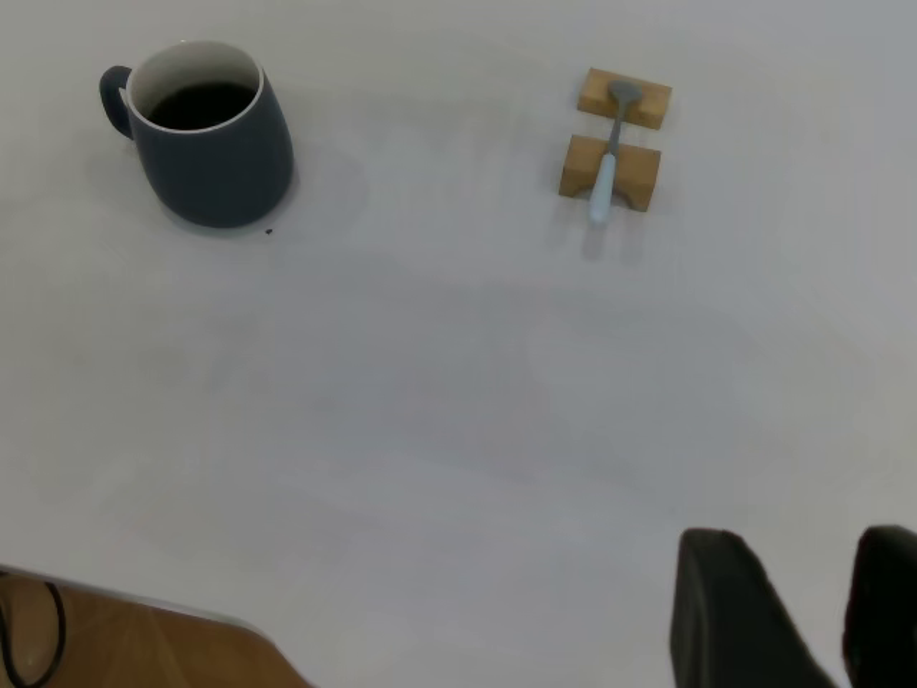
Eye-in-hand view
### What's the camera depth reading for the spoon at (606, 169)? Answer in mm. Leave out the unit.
549

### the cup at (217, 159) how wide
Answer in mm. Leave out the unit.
87

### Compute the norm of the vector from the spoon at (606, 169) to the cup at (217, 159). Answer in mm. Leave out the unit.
237

